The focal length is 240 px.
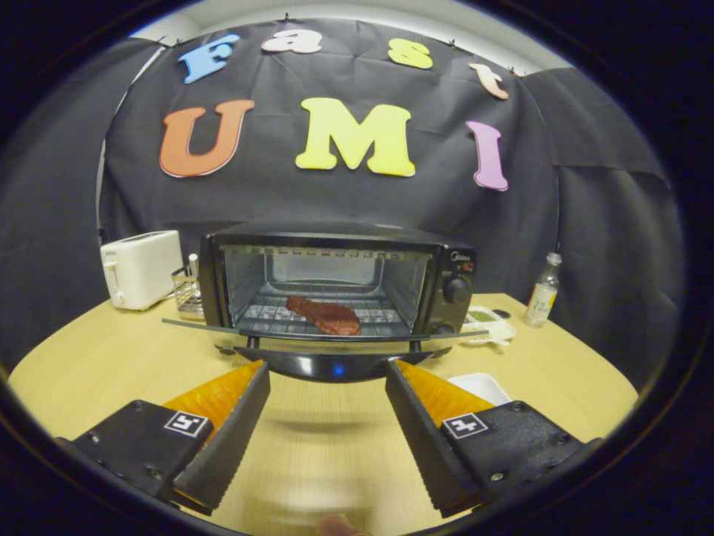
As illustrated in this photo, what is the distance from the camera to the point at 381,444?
17.3 centimetres

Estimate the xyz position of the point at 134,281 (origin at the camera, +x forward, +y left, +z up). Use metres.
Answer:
(0.327, 0.449, -0.030)

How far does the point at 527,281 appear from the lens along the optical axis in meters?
0.81

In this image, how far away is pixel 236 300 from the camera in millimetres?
288

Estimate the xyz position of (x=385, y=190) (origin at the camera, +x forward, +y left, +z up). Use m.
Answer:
(0.650, -0.085, 0.252)

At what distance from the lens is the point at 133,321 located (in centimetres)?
30.1

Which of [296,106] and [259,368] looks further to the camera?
[296,106]

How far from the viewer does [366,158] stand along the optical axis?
0.62 m

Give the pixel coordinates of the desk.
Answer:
(96, 365)

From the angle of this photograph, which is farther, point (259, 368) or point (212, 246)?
point (212, 246)

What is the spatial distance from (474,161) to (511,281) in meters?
0.53

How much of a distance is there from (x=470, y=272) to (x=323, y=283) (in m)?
0.30

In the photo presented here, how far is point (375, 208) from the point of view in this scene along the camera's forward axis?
0.66 m

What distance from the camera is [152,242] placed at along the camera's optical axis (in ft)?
1.21

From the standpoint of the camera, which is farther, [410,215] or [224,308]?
[410,215]

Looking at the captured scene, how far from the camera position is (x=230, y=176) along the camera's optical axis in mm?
557

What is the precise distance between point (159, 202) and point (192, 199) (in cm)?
13.1

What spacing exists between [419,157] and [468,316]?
540mm
